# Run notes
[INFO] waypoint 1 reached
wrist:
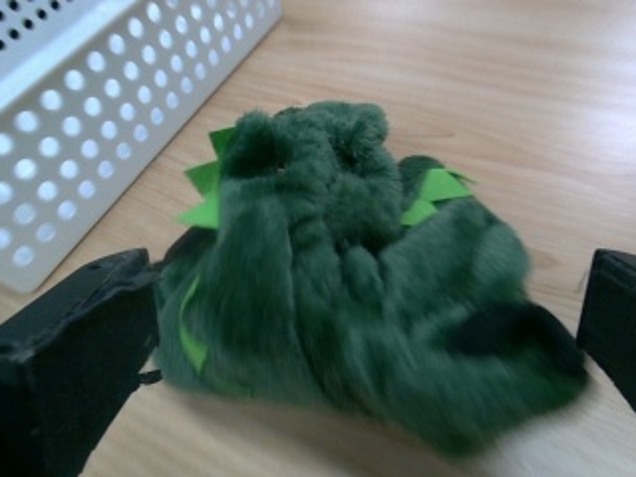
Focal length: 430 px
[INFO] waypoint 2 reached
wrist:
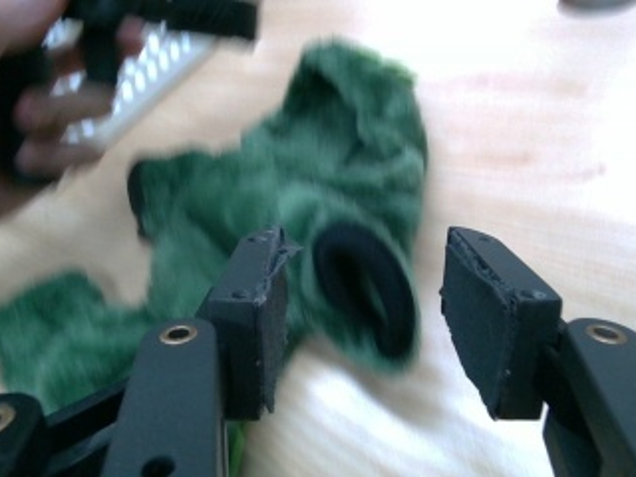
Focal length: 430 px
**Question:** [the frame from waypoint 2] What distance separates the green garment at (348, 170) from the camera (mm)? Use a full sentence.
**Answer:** Seen from the camera, the green garment at (348, 170) lies at a depth of 235 mm.

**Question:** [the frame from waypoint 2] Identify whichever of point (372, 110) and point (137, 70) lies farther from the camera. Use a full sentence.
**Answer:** Of the pair point (372, 110) and point (137, 70), the one farther out is point (137, 70).

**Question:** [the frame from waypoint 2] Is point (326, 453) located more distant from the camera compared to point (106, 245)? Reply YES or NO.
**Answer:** NO

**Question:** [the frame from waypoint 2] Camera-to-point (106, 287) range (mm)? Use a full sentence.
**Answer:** Point (106, 287) appears at a camera distance of 265 mm.

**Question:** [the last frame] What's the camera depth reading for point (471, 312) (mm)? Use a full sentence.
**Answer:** The z-distance from the camera to point (471, 312) is 86 mm.

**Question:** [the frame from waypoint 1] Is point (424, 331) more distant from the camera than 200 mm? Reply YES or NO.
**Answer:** NO

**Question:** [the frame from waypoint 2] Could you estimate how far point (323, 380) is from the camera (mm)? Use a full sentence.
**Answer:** The range from the camera to point (323, 380) is 178 mm.

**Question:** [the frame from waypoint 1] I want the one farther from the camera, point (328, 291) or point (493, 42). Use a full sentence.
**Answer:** When point (328, 291) and point (493, 42) are compared by camera distance, the farther is point (493, 42).

